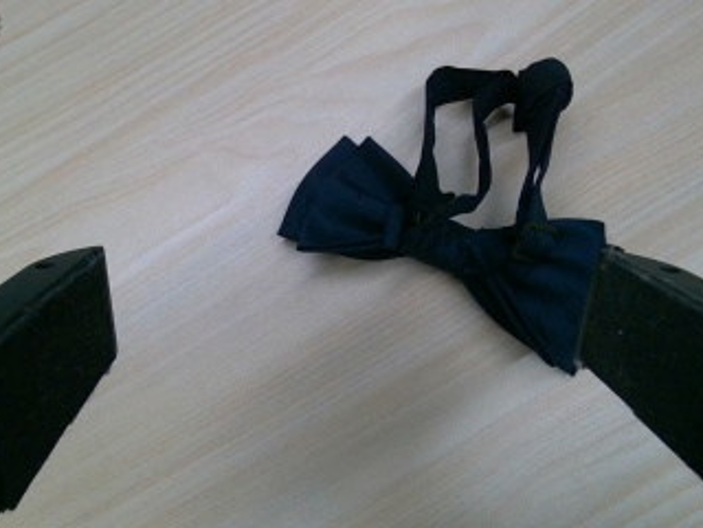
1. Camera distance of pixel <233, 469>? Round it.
0.17 metres.
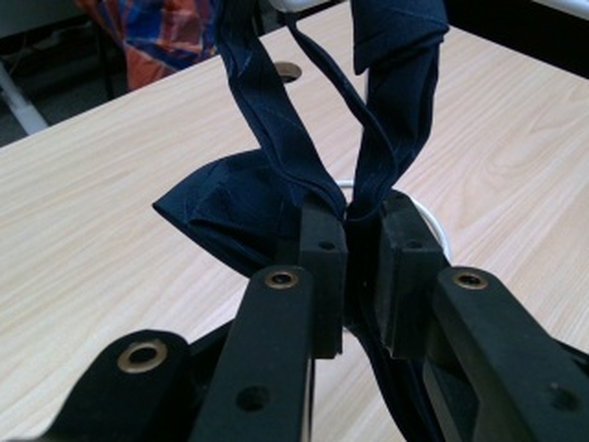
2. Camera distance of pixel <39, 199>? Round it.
0.35 metres.
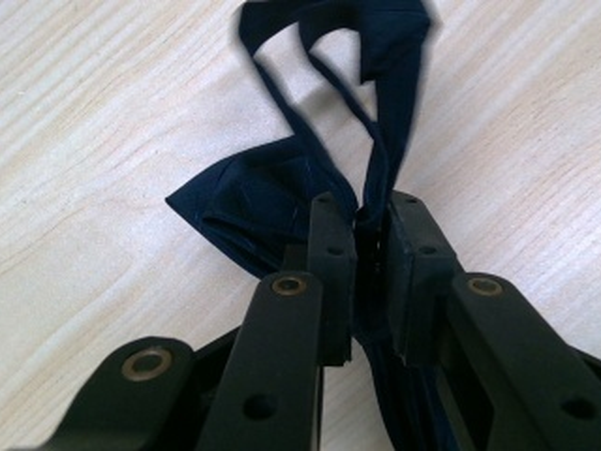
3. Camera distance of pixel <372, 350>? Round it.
0.11 metres.
